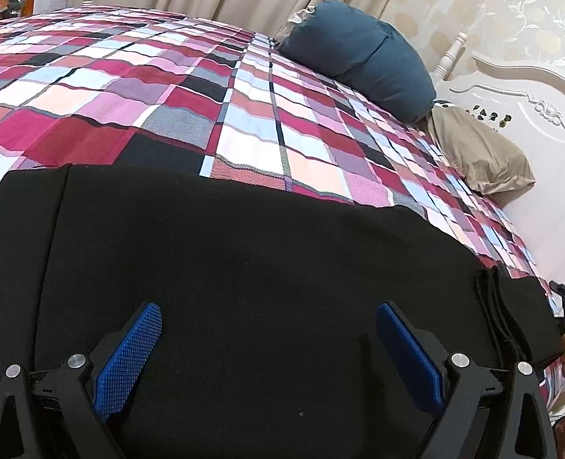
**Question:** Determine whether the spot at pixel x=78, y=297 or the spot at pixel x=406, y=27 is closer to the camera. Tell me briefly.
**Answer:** Closer: the spot at pixel x=78, y=297

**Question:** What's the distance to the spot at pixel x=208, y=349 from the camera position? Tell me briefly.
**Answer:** 10.2 cm.

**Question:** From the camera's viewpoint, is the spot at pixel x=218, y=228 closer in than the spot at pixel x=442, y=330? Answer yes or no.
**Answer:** yes

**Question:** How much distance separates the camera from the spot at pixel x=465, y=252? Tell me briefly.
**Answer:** 25.7 cm.

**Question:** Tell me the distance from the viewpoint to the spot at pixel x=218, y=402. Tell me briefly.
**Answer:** Its depth is about 8.7 cm.

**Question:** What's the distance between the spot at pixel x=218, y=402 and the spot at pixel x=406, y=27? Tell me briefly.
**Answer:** Just about 188.0 cm.

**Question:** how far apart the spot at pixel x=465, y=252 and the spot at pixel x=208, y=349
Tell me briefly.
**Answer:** They're about 29.0 cm apart.

